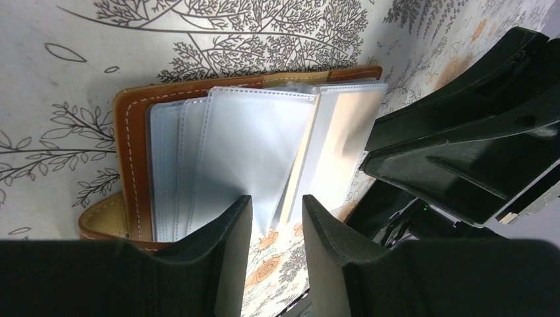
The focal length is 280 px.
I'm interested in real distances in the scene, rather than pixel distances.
What's the as-the-crow-flies distance from the spot at (x=114, y=26) to the spot at (x=44, y=287)?

About 72 mm.

Can you tell me which is farther away, the spot at (x=269, y=76) or the spot at (x=295, y=212)?

The spot at (x=295, y=212), it's more distant.

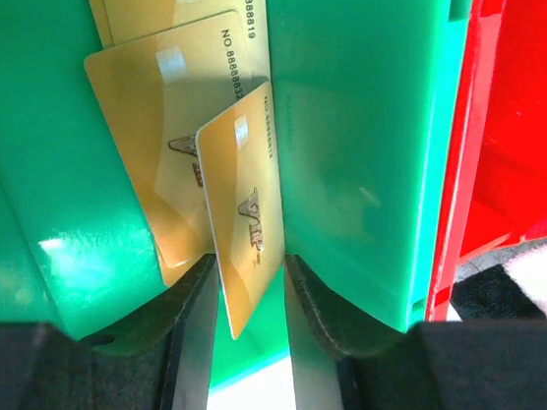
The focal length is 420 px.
What's the as-the-crow-flies distance from the spot at (x=308, y=233) to the spot at (x=38, y=309)?

About 103 mm.

Can you tell me which is farther away, the spot at (x=541, y=128) or the spot at (x=21, y=296)?

The spot at (x=541, y=128), it's more distant.

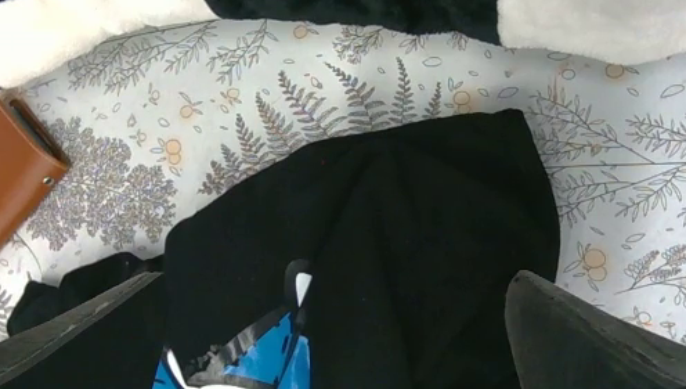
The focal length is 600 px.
What's the as-the-crow-flies distance from the spot at (x=639, y=355) to the spot at (x=36, y=218)?

About 407 mm.

Can you tell me which is farther away, the spot at (x=36, y=218) or the spot at (x=53, y=291)?

The spot at (x=36, y=218), it's more distant.

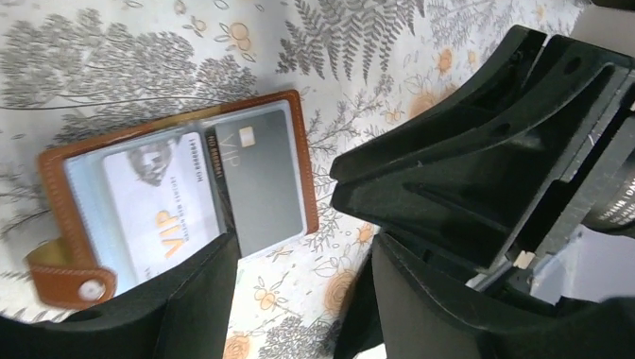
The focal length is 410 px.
What's the as-the-crow-flies distance from the spot at (x=413, y=309) to the spot at (x=431, y=88)?

About 310 mm.

Can you tell me which is farther away, the spot at (x=413, y=309) or the spot at (x=57, y=189)?

The spot at (x=57, y=189), it's more distant.

